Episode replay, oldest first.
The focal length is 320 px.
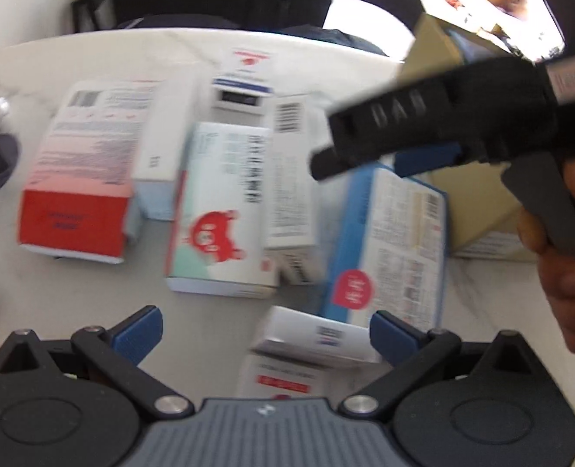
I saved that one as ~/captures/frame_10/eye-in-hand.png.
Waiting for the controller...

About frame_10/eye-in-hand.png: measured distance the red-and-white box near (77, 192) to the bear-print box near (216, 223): 11.6 cm
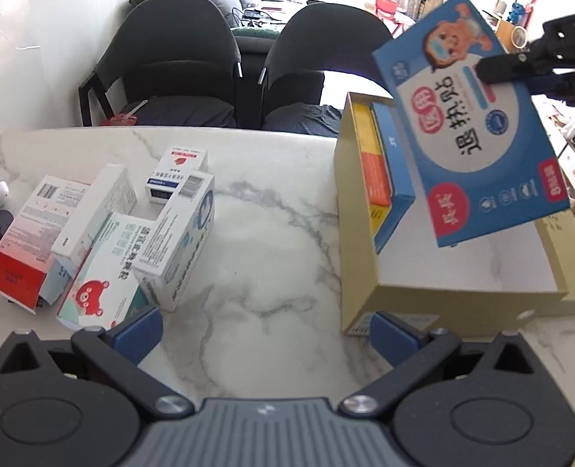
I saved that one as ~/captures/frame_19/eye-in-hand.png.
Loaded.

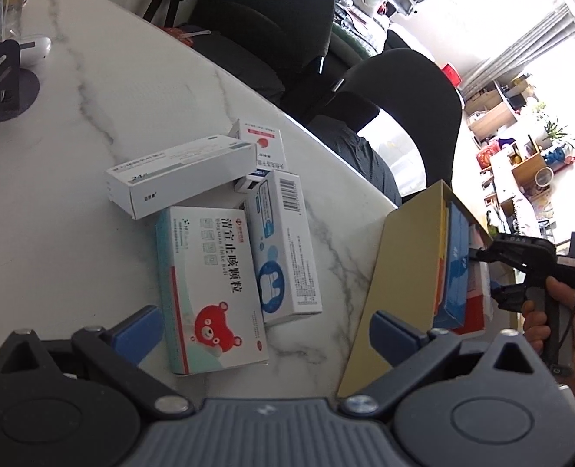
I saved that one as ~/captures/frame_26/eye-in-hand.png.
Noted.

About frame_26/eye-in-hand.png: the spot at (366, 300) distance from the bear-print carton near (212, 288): 21.4 cm
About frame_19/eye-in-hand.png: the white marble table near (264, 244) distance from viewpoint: 38.1 cm
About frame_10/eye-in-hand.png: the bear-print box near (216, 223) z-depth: 22.5 cm
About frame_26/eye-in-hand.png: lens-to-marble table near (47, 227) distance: 22.5 cm
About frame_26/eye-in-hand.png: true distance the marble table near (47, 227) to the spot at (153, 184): 10.8 cm
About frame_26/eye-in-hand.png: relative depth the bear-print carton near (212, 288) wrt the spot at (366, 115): -85.1 cm
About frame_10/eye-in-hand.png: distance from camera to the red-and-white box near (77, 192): 21.2 cm
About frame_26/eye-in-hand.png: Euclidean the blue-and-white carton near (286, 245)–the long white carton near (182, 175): 10.4 cm
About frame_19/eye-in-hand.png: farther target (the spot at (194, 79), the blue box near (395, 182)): The spot at (194, 79)
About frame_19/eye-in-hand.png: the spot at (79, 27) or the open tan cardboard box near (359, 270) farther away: The spot at (79, 27)
